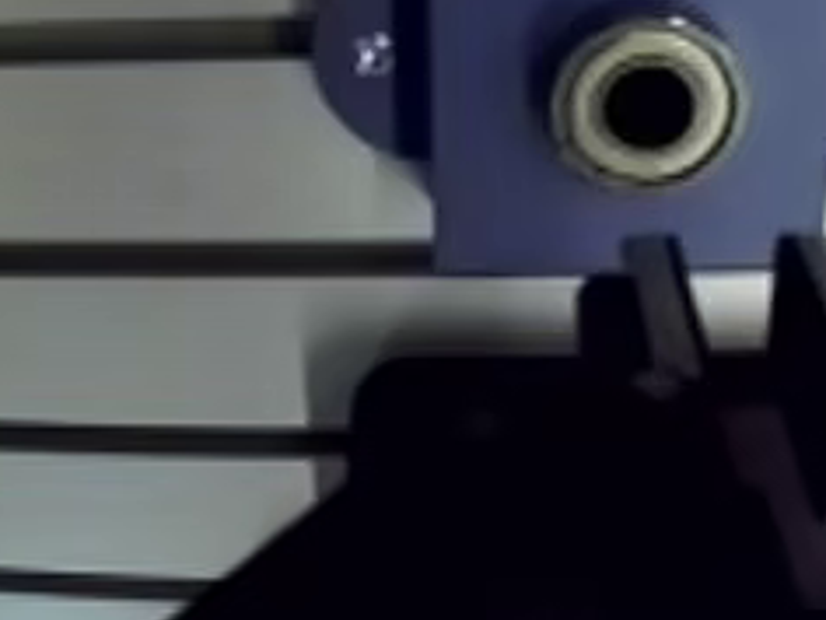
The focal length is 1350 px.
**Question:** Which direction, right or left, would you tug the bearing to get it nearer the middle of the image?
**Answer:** left

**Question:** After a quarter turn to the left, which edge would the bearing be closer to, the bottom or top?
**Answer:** top

